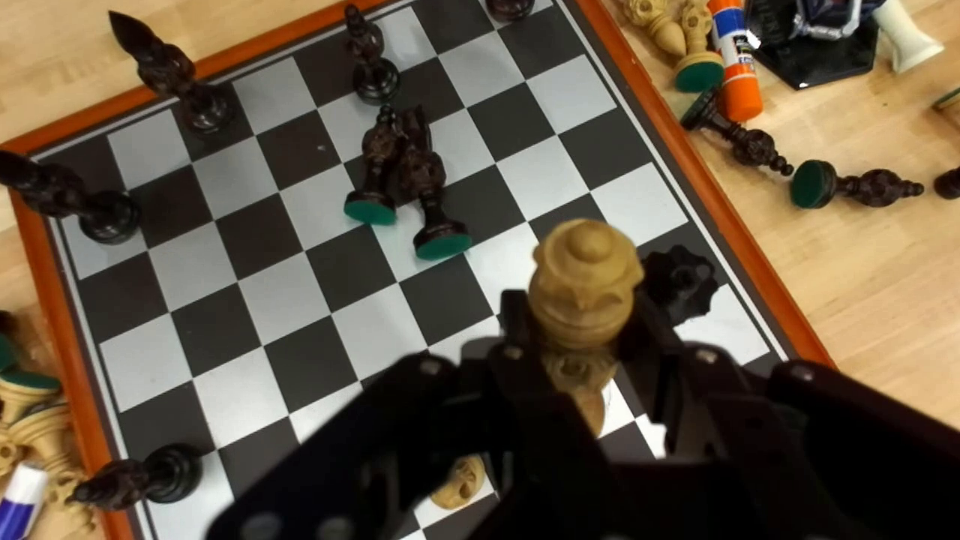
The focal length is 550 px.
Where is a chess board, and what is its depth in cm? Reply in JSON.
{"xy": [231, 321], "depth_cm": 29.9}
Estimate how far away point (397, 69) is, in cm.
32.5
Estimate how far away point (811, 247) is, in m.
0.322
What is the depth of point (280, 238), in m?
0.309
